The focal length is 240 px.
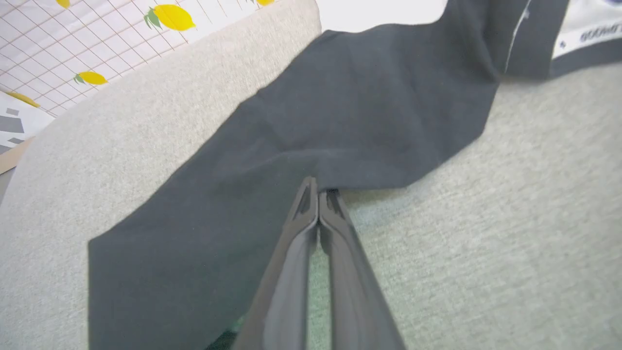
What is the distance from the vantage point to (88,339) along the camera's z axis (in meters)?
0.140

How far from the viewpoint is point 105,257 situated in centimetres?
15.7

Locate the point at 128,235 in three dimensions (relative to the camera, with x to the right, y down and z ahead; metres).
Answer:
(-0.125, 0.048, 0.160)

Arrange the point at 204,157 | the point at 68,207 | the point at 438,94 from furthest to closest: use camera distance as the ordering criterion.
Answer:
the point at 68,207 → the point at 204,157 → the point at 438,94

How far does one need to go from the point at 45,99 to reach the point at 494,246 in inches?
45.12

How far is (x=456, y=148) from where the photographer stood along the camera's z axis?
128 millimetres

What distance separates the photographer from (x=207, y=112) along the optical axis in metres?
0.196

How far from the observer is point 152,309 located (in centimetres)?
13.4

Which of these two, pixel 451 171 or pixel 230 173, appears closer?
pixel 451 171

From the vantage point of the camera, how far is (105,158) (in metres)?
0.210

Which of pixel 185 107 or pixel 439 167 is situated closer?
pixel 439 167

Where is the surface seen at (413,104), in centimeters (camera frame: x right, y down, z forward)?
(6.4, -3.7, 14.4)

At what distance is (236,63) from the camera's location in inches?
8.59

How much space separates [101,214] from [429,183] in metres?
0.234

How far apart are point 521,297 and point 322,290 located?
3.45 inches

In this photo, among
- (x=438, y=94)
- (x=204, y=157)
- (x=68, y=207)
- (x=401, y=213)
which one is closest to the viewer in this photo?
(x=401, y=213)

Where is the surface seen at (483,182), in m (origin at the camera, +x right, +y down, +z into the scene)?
(0.088, 0.009, 0.118)

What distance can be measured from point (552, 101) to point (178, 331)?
0.797 feet

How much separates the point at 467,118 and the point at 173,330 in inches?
7.99

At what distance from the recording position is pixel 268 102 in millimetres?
176

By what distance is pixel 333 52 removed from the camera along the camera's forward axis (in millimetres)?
180

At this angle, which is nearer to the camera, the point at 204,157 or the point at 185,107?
the point at 204,157

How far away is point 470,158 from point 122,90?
0.340 meters
